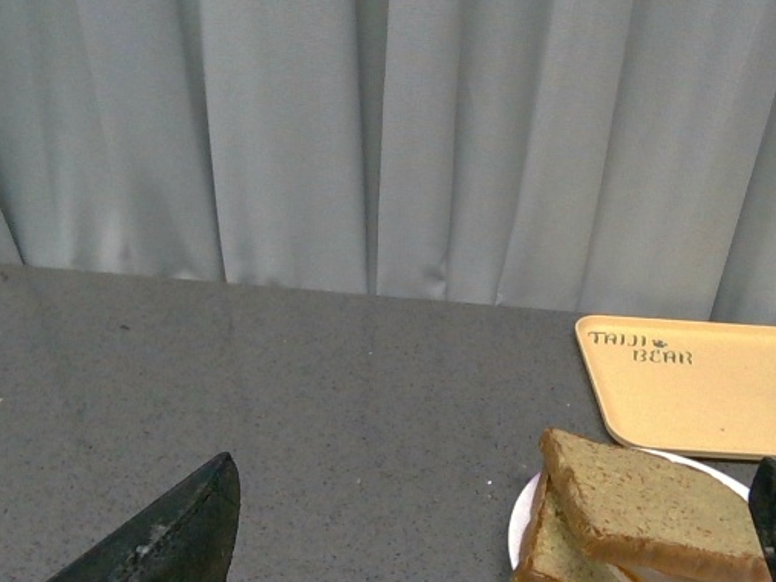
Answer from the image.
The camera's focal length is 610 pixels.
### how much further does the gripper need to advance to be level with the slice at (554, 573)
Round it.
Moving straight along its axis, the tool tip reaches the level of the slice at (554, 573) after 17 cm.

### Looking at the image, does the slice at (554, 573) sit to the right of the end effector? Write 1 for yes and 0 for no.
1

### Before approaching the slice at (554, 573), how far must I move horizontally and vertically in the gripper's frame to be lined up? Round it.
The alignment correction needed for the slice at (554, 573) in the end effector's frame is 6 cm right and 21 cm down.

